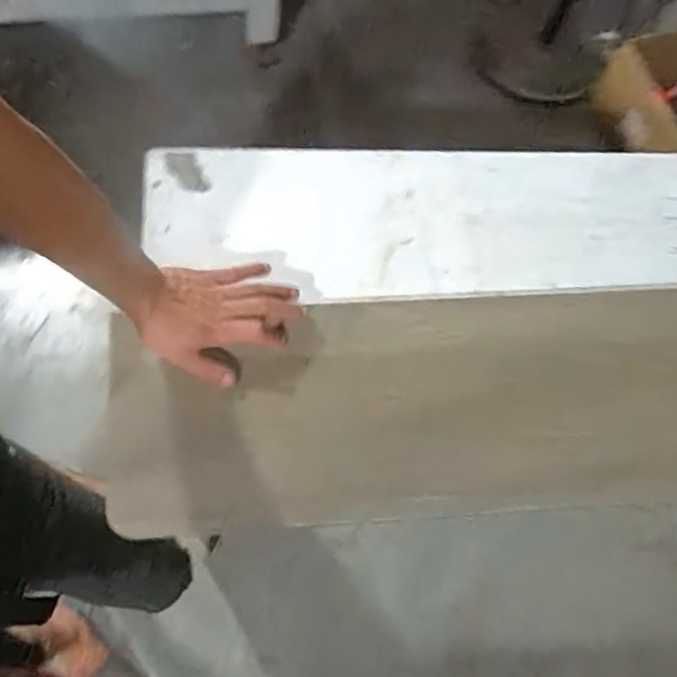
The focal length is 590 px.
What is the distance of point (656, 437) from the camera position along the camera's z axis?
2.170 feet

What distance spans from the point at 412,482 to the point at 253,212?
36.8cm

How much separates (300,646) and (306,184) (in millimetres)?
1043

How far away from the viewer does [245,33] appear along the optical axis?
183.3cm

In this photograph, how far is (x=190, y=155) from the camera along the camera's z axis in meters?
0.737

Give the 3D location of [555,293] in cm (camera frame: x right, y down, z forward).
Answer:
(24.3, -4.8, 71.8)

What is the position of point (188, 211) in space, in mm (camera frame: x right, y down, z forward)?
(-181, -152, 712)

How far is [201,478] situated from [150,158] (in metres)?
0.398

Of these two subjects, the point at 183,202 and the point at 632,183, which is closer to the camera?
the point at 183,202

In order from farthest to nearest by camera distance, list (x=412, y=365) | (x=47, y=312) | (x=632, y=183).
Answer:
(x=47, y=312), (x=632, y=183), (x=412, y=365)

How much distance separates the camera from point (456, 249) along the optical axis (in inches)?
29.47

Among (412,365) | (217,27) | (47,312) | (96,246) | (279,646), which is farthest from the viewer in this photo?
(217,27)

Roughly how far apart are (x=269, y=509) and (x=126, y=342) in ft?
0.743

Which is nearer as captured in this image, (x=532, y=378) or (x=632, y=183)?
(x=532, y=378)

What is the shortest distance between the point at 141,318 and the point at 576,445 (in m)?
0.463

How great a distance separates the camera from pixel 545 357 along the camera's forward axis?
2.251 ft

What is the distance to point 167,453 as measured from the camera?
0.596m

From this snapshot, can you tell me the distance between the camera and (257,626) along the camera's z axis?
4.285 feet

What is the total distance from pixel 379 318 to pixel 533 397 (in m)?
0.184

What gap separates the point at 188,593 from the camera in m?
1.329

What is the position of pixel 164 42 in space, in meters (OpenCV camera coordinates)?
(-0.521, -0.873, 1.797)

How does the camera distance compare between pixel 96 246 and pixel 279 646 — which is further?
pixel 279 646

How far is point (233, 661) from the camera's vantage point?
50.37 inches
